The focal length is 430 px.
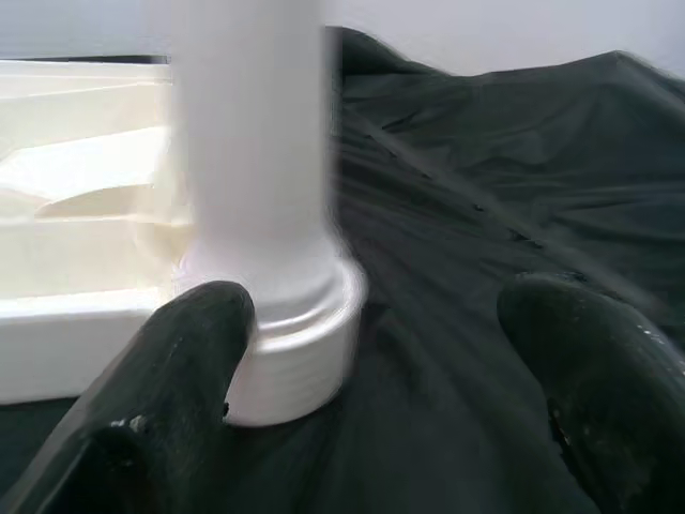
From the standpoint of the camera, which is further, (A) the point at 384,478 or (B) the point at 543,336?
(A) the point at 384,478

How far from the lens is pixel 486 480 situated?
114mm

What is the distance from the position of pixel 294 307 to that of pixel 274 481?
45 millimetres

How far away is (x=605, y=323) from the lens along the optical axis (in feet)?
0.231

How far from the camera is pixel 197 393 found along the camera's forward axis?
0.067m

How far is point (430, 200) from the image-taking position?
0.992ft

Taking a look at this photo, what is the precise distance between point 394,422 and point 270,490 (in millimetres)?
41

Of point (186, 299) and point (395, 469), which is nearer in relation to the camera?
point (186, 299)

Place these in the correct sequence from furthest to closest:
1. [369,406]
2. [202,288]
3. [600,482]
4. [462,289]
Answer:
[462,289]
[369,406]
[202,288]
[600,482]

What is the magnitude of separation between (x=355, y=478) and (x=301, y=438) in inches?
0.74

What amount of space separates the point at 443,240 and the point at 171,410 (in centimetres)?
20.6

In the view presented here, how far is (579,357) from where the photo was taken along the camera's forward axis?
0.239 feet

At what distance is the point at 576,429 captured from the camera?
0.070m

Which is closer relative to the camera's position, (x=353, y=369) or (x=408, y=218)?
(x=353, y=369)

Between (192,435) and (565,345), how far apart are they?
6.5 cm

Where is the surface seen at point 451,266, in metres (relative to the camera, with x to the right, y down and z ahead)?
(0.055, 0.007, 0.221)

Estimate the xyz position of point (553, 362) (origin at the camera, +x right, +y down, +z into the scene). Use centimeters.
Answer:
(3.9, 2.0, 8.0)

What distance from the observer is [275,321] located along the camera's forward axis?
111 mm

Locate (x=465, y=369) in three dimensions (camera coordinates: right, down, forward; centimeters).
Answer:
(4.2, 4.1, 15.1)

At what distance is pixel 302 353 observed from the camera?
11.5 centimetres

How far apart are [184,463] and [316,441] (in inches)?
2.60

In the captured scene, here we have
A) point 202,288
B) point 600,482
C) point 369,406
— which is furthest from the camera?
point 369,406

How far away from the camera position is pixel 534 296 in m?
0.086
